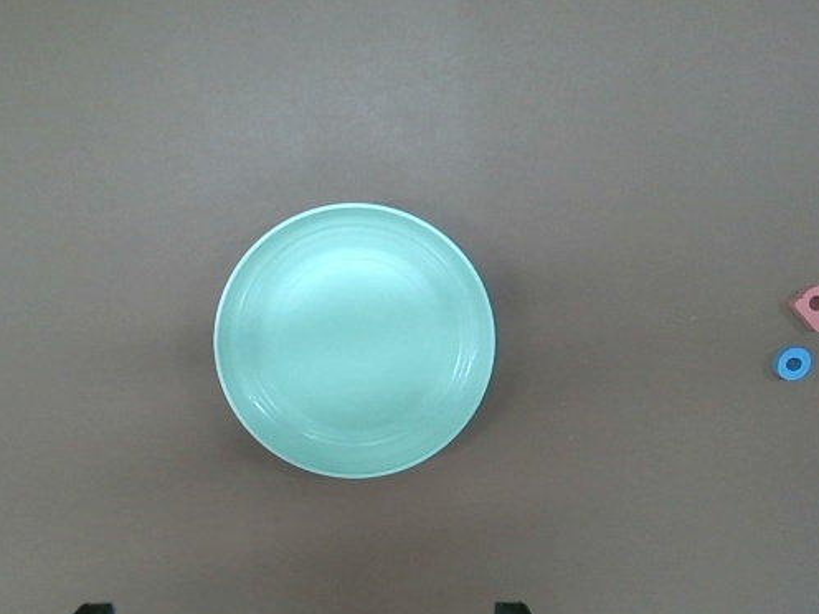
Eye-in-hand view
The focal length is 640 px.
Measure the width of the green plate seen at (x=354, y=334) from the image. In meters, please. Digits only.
0.196
